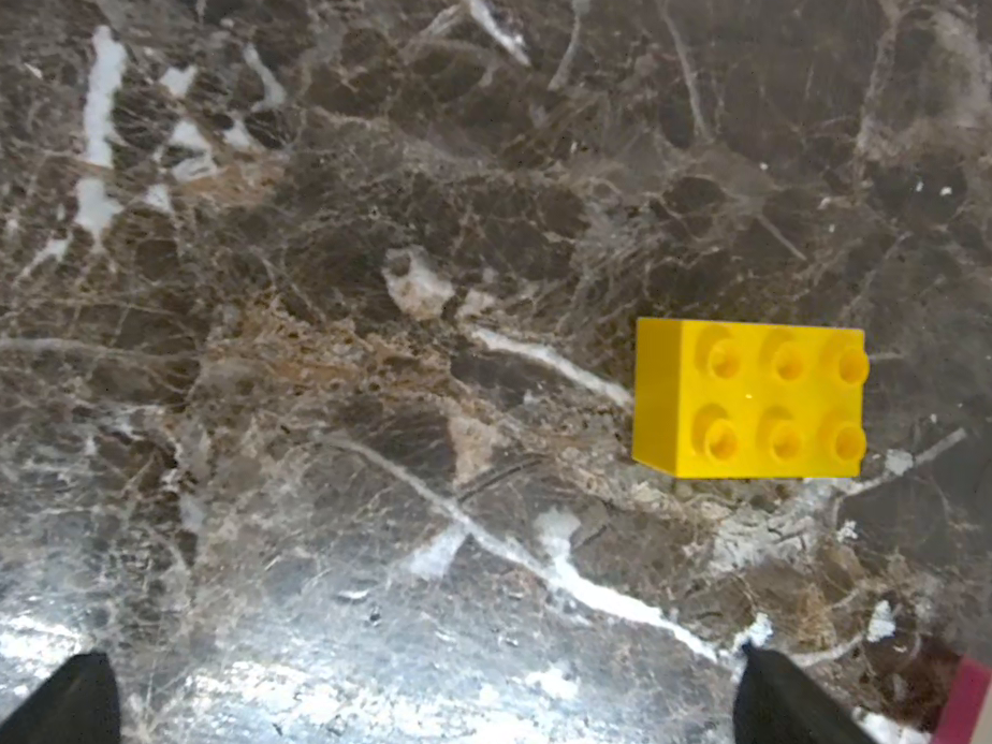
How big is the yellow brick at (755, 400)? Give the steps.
Physical span ≈ 5.1 cm
Edge pixels: (635, 396), (861, 405)
Span in the image = √((861 - 635)² + (405 - 396)²) = 226 px
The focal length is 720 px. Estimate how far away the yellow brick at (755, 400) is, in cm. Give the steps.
Depth = focal length · physical span / span in the image = 720 · 5.1 / 226 = 16.2 cm
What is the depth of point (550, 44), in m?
0.168
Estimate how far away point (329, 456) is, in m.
0.155
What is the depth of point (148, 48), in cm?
14.7
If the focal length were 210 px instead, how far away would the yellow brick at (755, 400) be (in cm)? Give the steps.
Depth = focal length · physical span / span in the image = 210 · 5.1 / 226 = 4.7 cm
